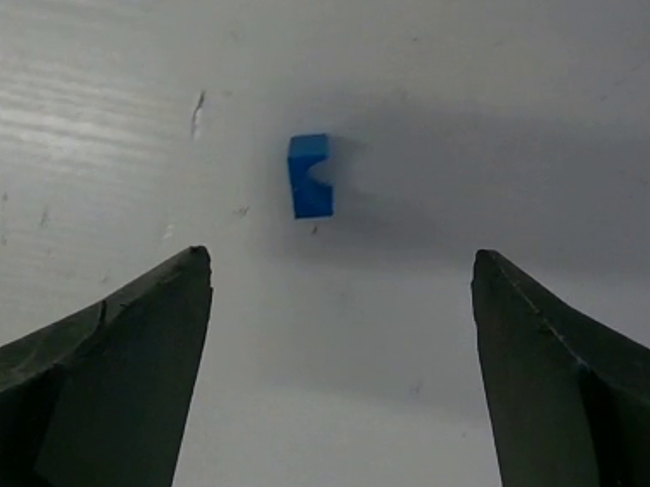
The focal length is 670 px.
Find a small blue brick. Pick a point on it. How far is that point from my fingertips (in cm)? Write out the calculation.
Where the fingertips would meet: at (338, 264), depth ≈ 14.9 cm
Small blue brick: at (310, 175), depth ≈ 17.0 cm
Ahead = object depth - fingertip depth = 17.0 - 14.9 = 2.1 cm
Right of the fingertips ≈ -0.8 cm
Down from the fingertips ≈ -2.0 cm
Straight-line distance = √(ahead² + right² + down²) = √(2.1² + (-0.8)² + (-2.0)²) = 3.0 cm
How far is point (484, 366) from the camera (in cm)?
13.3
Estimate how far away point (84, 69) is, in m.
0.16
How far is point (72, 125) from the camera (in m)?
0.17
